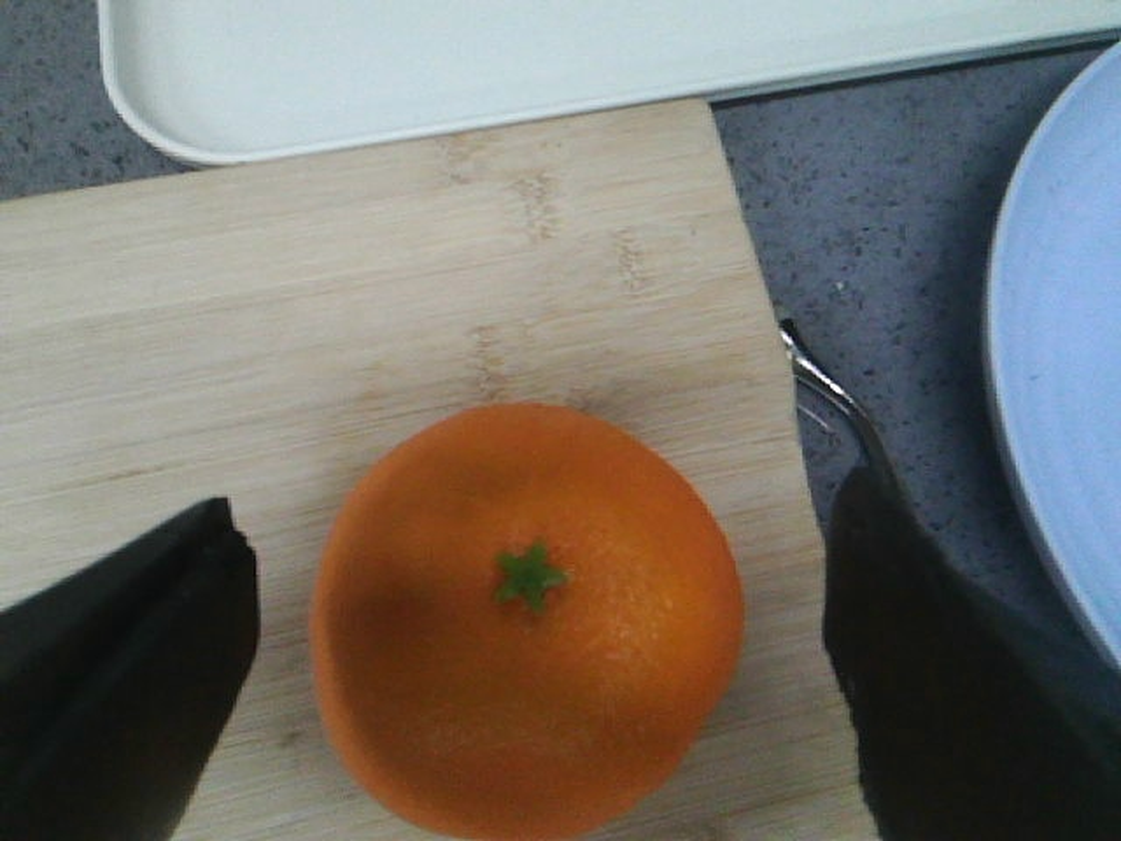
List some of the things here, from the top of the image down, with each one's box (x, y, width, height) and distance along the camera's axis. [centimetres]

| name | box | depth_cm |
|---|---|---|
| white tray | [98, 0, 1023, 165] | 23.3 |
| light blue plate | [984, 46, 137, 623] | 22.6 |
| wooden cutting board | [0, 102, 874, 739] | 19.9 |
| metal fork | [779, 312, 123, 180] | 21.5 |
| orange fruit | [310, 403, 434, 438] | 13.0 |

